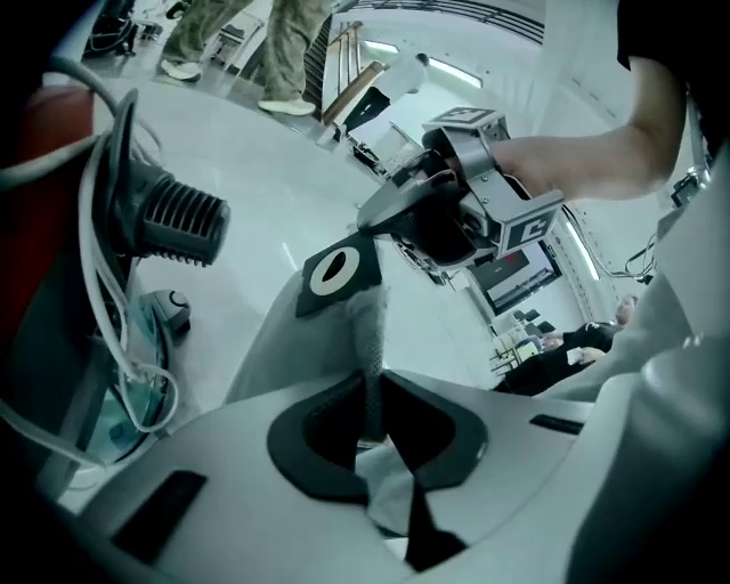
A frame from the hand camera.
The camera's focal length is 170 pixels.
The spot at [246, 243] lies at roughly 52.3 centimetres from the camera.
The spot at [246, 243] and the spot at [210, 345] sit about 36.4 centimetres from each other.
The spot at [210, 345] and the spot at [461, 211] differ in depth, and the closer of them is the spot at [461, 211].
As far as I can tell, the spot at [397, 200] is 15.4 centimetres from the camera.
The distance from the camera to the spot at [280, 186] is 83.7 centimetres.
In the comparison between the spot at [226, 262] and the spot at [457, 165], the closer to the camera is the spot at [457, 165].
The distance of the spot at [461, 211] from the spot at [457, 165] is about 4.2 centimetres.
